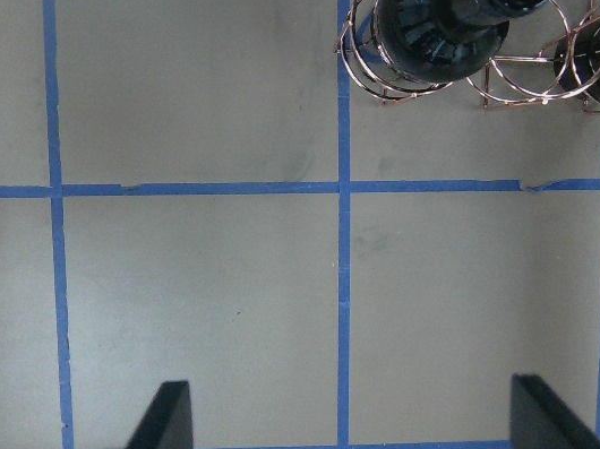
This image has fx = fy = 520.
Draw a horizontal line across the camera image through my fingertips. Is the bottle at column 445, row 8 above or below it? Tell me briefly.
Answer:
The bottle at column 445, row 8 appears above the fingertips in the camera image.
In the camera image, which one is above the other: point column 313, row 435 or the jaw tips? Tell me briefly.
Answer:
In the camera image, the jaw tips are above point column 313, row 435.
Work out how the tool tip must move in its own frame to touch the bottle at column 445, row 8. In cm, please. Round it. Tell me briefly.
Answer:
Looks like 5 cm right, 14 cm up and 9 cm forward.
